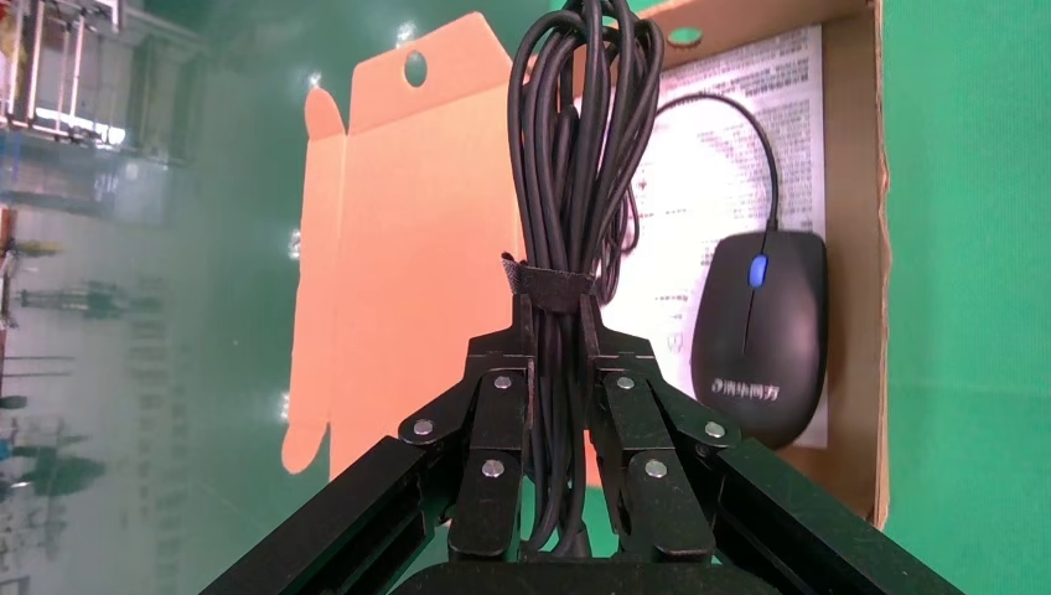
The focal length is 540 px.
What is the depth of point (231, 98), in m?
0.670
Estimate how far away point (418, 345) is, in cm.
41.8
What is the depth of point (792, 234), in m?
0.253
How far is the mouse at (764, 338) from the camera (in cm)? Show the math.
Actual size ~ 6.0 cm
Edges: (694, 334), (827, 342)
Size in pixels = sqrt((827 - 694)**2 + (342 - 334)**2) = 133 px
Distance = focal length * actual size / size in pixels = 540 * 6.0 / 133 = 24.4 cm
